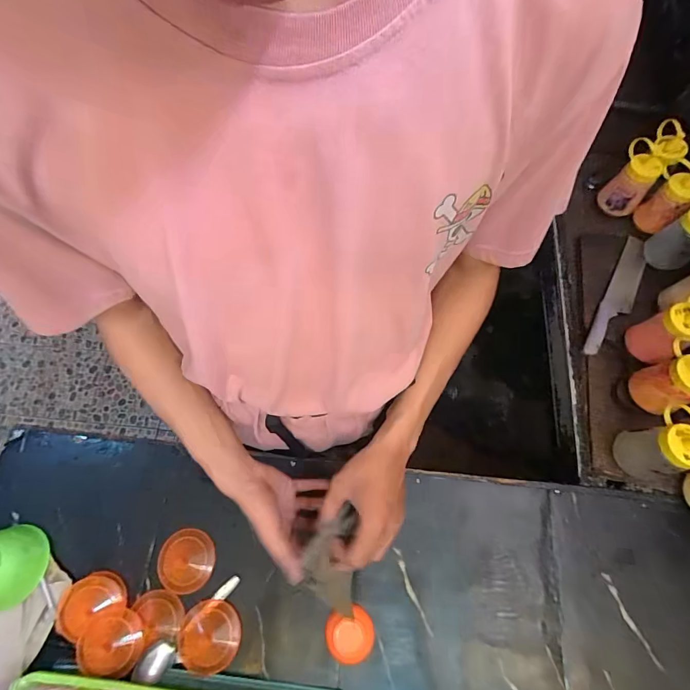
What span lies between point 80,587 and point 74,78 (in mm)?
653

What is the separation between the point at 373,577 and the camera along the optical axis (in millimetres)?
538

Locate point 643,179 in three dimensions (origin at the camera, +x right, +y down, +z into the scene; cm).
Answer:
(56.0, -31.0, 71.0)

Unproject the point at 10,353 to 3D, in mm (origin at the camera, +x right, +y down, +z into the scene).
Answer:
(-1356, 36, 1532)

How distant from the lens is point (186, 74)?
6.66 inches

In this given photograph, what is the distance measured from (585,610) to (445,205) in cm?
60.2

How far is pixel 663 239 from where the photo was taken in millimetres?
694

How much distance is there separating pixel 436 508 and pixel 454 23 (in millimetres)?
574

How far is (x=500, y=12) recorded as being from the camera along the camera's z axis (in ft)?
0.617

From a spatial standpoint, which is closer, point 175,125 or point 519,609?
point 175,125

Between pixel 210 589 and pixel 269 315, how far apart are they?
48.2cm

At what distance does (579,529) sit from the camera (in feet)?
1.850

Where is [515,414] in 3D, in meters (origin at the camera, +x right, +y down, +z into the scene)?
(0.612, 0.248, 1.357)

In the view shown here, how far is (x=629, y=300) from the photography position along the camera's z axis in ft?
2.238

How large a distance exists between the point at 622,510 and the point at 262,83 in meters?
0.721

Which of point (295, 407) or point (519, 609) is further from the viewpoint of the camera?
point (519, 609)

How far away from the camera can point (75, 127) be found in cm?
18.3

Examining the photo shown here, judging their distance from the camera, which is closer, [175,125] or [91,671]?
[175,125]

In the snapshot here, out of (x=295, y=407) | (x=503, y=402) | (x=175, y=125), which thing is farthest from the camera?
(x=503, y=402)

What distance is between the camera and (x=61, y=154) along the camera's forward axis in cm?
19.2

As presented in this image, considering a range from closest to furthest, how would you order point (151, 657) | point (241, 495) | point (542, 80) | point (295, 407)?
point (542, 80), point (295, 407), point (241, 495), point (151, 657)

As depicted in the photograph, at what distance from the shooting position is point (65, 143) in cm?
18.8

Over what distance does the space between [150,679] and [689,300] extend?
92.9cm
